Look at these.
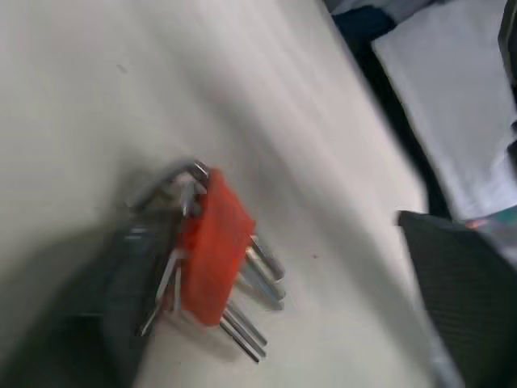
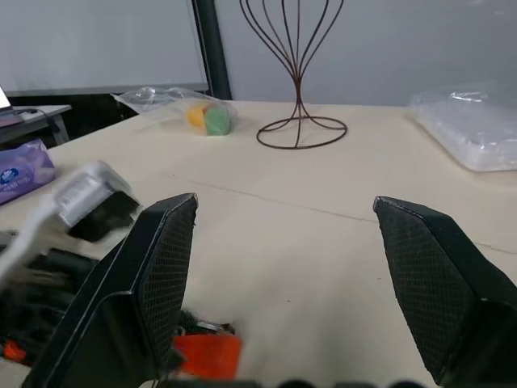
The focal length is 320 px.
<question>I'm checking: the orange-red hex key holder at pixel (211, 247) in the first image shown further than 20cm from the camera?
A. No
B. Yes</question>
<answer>A</answer>
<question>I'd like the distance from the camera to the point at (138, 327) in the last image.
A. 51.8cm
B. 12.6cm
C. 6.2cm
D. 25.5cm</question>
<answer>C</answer>
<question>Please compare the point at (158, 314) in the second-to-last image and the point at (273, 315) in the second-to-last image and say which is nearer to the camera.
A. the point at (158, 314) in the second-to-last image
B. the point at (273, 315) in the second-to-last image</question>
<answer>A</answer>
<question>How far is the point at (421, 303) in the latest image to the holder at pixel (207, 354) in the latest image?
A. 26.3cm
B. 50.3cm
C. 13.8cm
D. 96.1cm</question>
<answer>C</answer>
